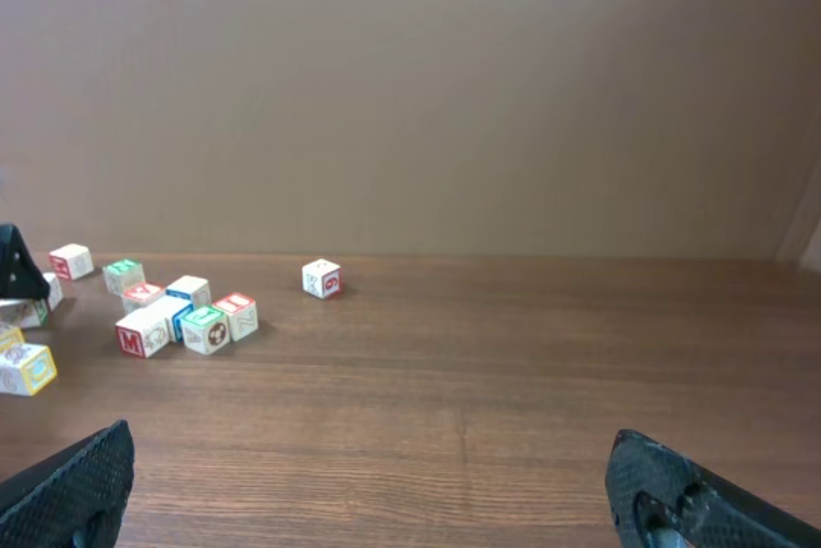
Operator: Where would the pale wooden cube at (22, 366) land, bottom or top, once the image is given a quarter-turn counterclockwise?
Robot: bottom
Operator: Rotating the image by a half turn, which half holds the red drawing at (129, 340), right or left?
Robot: right
